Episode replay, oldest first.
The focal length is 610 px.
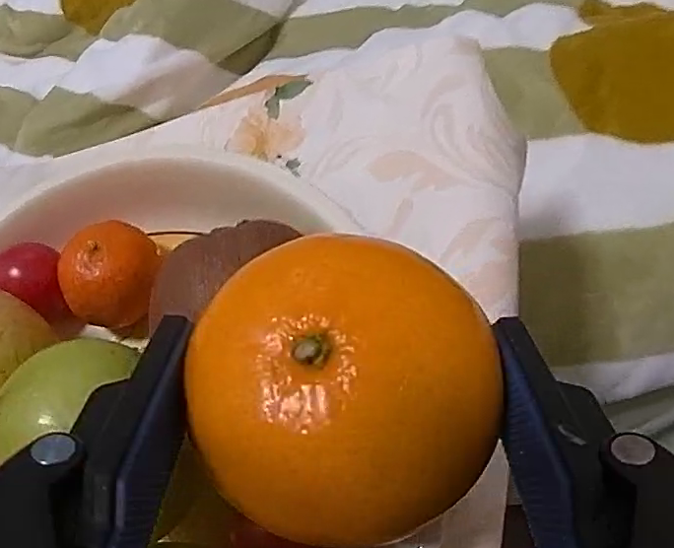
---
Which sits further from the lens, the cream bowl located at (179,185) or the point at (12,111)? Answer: The farther one is the point at (12,111).
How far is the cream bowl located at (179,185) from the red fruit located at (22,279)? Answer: 2.6in or so.
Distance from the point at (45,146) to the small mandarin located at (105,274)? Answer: The distance is about 13.9in.
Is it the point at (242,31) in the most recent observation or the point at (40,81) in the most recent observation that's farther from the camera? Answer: That's the point at (40,81) in the most recent observation.
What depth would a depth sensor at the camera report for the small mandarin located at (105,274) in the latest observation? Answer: The small mandarin located at (105,274) in the latest observation sits about 7.2in away.
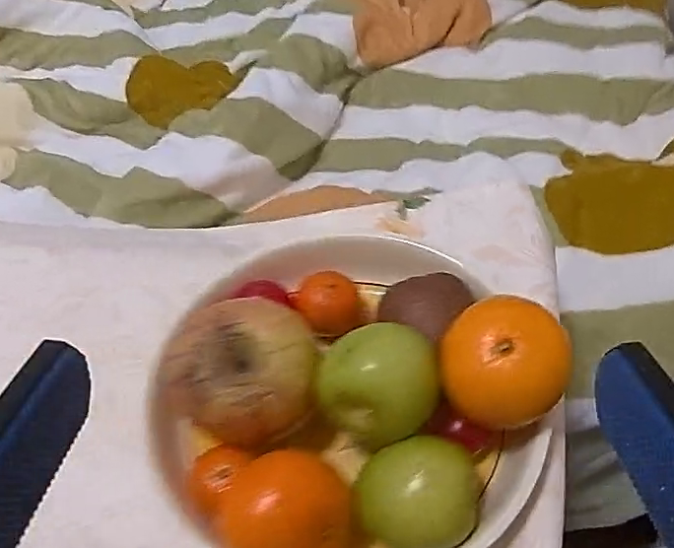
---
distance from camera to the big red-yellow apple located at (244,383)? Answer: About 10.3in from the camera.
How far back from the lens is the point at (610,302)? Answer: I'd estimate 18.4in.
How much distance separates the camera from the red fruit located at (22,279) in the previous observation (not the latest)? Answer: Close to 7.6in.
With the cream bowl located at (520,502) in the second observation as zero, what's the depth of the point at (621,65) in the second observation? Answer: It's 18.5in deeper.
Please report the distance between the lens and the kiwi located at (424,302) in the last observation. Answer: The kiwi located at (424,302) in the last observation sits about 11.7in away.
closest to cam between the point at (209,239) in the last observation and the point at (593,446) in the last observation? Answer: The point at (209,239) in the last observation.
